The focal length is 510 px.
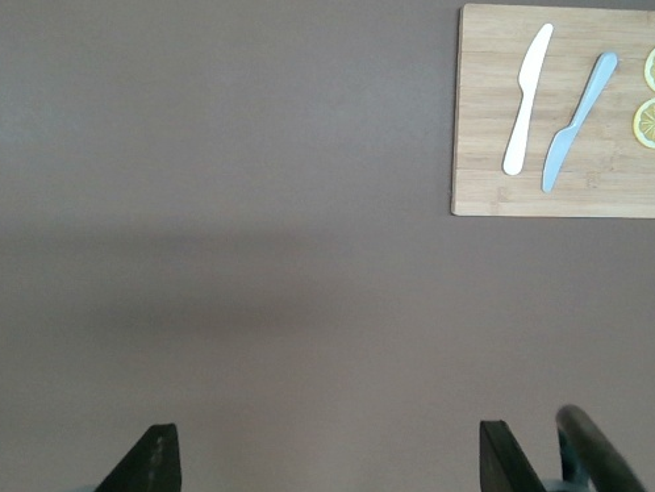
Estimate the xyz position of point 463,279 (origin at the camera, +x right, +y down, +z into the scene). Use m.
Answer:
(0.168, 0.041, 0.618)

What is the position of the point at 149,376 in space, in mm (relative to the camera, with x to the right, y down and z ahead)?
(-219, 162, 644)

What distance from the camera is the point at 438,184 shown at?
599 millimetres

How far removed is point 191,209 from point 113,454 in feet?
1.087

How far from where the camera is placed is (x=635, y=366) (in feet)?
2.080

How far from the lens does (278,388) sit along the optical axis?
2.114 feet

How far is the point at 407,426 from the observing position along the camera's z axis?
0.651 meters

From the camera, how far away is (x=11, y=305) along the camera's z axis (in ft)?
2.068

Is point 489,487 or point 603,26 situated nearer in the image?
point 489,487

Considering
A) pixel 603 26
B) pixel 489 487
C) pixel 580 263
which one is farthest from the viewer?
pixel 580 263

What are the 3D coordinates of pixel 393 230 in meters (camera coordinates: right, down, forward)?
(0.080, -0.018, 0.609)

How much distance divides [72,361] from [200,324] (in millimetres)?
164

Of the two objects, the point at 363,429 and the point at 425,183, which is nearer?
the point at 425,183

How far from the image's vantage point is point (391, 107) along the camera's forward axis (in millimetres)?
585

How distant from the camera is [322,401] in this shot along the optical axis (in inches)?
25.47

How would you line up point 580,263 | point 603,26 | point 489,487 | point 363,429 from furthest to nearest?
point 363,429 → point 580,263 → point 603,26 → point 489,487

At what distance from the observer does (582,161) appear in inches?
22.77

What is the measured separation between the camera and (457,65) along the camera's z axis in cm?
57.4

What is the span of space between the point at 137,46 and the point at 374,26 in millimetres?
265

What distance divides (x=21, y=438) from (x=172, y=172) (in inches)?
15.29

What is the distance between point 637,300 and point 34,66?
30.26 inches

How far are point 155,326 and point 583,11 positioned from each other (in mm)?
620
